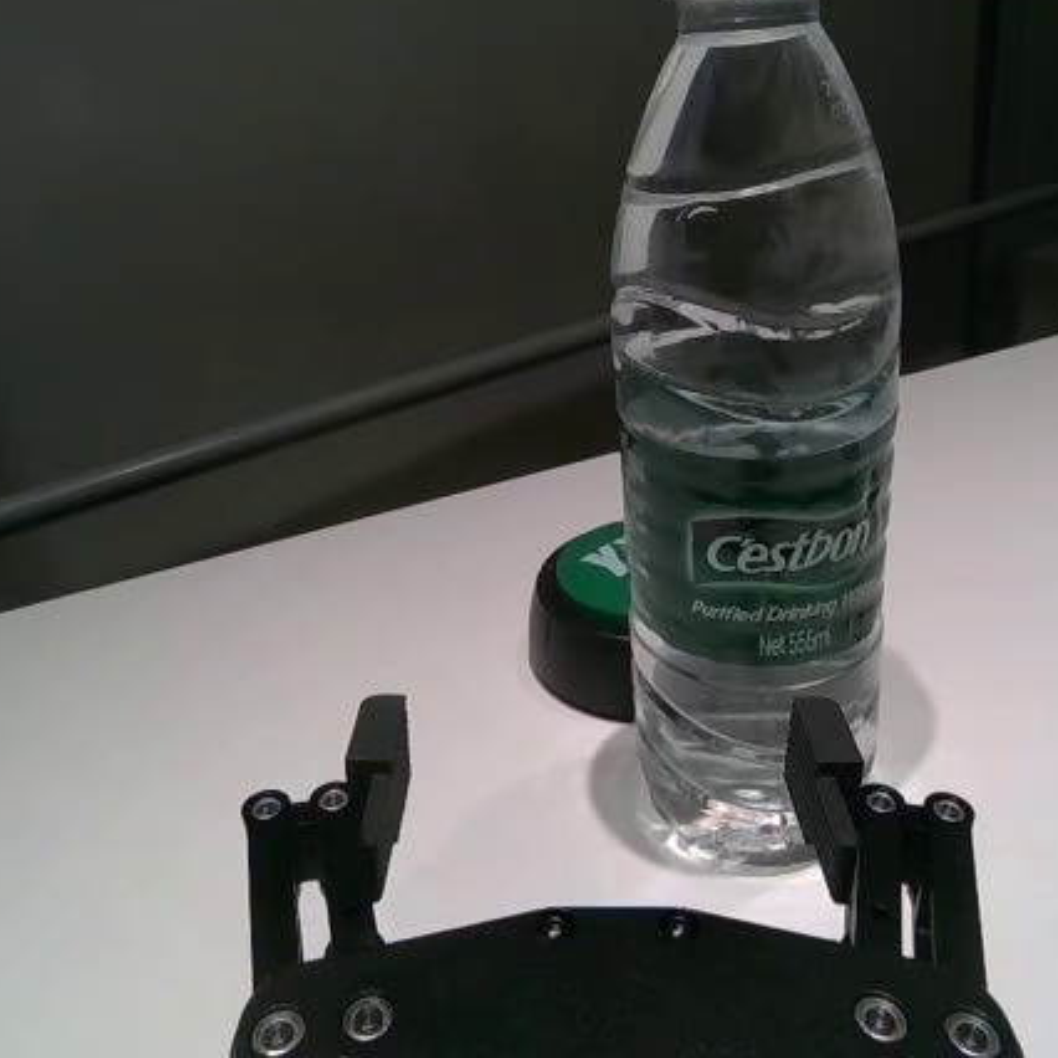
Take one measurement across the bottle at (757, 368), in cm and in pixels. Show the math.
True span ≈ 6.1 cm
Edge pixels: (617, 368), (895, 368)
Span in pixels = 895 - 617 = 278 px
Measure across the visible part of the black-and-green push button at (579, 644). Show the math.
True span ≈ 6.2 cm
Edge pixels: (577, 538), (581, 709)
Span in pixels = sqrt((581 - 577)^2 + (709 - 538)^2) = 171 px
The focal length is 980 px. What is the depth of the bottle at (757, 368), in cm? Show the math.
Distance from the camera = focal length * true span / span in pixels = 980 * 6.1 / 278 = 21.5 cm
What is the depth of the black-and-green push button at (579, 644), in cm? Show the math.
Distance from the camera = focal length * true span / span in pixels = 980 * 6.2 / 171 = 35.5 cm
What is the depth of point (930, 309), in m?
1.295
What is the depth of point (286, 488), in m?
0.969
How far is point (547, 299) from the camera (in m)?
1.023
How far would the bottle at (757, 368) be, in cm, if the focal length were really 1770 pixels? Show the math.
Distance from the camera = focal length * true span / span in pixels = 1770 * 6.1 / 278 = 38.8 cm
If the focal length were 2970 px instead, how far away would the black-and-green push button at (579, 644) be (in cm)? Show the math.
Distance from the camera = focal length * true span / span in pixels = 2970 * 6.2 / 171 = 107.7 cm
